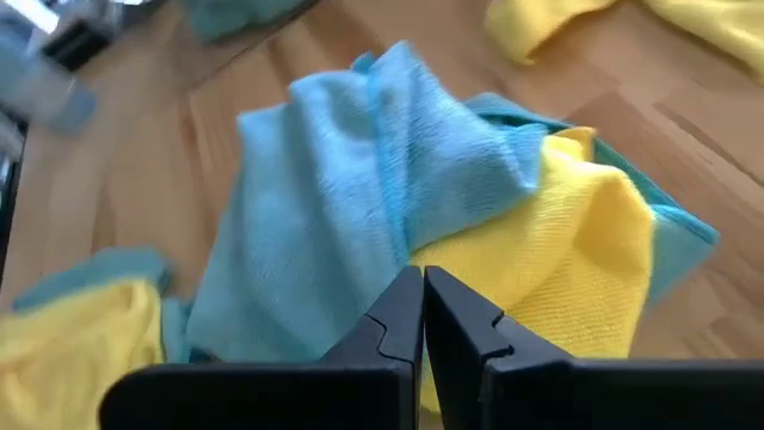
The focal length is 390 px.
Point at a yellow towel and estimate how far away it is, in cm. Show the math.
Location: (555, 258)
Endpoints: (513, 207), (631, 340)
Size in pixels = √((631 − 513)² + (340 − 207)²) = 178 px
Actual size ≈ 6.7 cm
Depth = focal length × actual size ÷ size in pixels = 390 × 6.7 ÷ 178 = 14.7 cm
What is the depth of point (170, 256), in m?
0.28
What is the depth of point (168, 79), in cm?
40.4
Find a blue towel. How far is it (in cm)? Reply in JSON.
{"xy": [380, 169], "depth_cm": 16.5}
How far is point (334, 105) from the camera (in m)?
0.19
